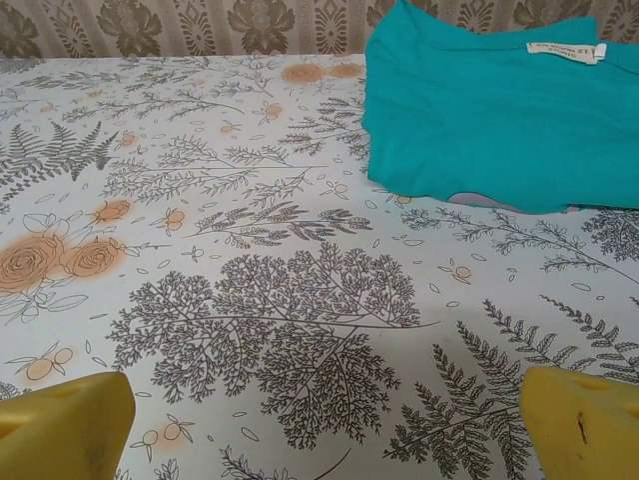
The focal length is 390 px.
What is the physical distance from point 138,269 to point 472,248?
0.19 metres

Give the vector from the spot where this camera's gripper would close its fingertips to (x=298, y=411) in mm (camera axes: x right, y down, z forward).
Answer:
(-12, 38, 73)

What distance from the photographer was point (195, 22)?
0.40 metres

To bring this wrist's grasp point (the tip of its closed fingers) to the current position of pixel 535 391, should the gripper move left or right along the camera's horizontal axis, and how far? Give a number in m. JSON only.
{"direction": "right", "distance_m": 0.048}

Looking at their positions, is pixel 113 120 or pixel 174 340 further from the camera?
pixel 113 120

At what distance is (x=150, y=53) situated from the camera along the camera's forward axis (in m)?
0.43

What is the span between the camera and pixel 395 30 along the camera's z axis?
0.27m

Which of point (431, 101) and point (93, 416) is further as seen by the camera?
point (431, 101)

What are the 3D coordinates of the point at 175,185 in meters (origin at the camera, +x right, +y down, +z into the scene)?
(-0.101, -0.037, 0.267)

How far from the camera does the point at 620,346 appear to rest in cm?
17.7

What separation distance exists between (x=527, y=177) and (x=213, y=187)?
19.2cm

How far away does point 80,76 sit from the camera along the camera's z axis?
0.38 metres

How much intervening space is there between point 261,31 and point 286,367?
1.174ft

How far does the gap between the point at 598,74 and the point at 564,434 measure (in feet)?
0.74

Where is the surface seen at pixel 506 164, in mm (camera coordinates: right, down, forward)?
(98, -40, 207)

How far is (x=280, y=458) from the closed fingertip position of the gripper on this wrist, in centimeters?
8.2

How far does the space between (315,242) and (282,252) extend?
20 millimetres

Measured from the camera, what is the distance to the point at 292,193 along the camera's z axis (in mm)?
255

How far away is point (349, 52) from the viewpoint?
412mm

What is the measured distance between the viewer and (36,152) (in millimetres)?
302

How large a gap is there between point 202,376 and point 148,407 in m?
0.03

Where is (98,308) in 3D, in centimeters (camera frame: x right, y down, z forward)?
(-11.9, 3.6, 20.5)

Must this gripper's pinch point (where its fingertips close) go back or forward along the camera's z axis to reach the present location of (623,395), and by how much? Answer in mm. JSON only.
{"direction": "back", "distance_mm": 20}

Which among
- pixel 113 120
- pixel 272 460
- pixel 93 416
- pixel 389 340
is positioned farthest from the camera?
pixel 113 120

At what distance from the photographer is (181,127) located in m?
0.31

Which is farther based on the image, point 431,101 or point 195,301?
point 431,101

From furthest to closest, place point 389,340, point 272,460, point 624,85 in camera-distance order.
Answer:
1. point 624,85
2. point 389,340
3. point 272,460
